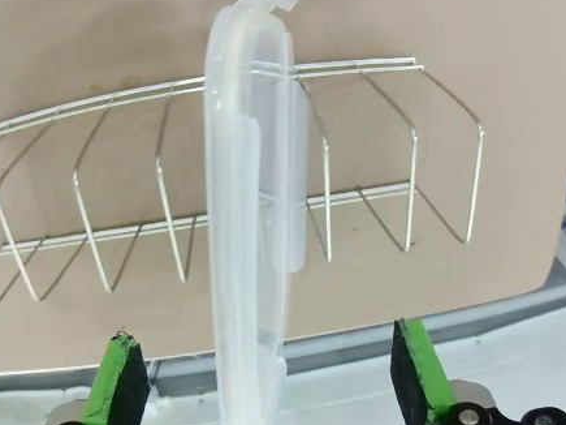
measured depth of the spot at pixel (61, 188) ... 30.1 centimetres
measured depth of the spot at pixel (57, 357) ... 36.7 centimetres
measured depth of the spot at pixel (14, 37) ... 25.3 centimetres
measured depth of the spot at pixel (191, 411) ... 167.0 centimetres
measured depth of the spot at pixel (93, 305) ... 34.4 centimetres
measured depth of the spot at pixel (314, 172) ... 31.1 centimetres
